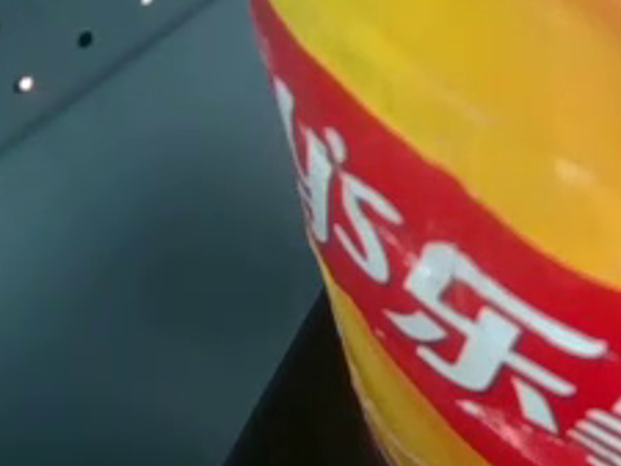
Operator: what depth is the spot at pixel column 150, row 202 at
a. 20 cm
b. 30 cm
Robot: b
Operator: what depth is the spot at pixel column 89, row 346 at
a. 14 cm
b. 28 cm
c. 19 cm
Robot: b
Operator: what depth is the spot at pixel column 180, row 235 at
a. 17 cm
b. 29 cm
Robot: b
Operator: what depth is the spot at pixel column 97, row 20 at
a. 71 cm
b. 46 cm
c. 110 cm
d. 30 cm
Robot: d
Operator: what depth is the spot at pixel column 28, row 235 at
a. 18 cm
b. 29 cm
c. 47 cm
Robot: b
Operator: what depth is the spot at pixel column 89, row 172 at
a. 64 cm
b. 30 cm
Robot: b
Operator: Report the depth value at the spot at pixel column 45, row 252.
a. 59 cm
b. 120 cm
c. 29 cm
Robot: c
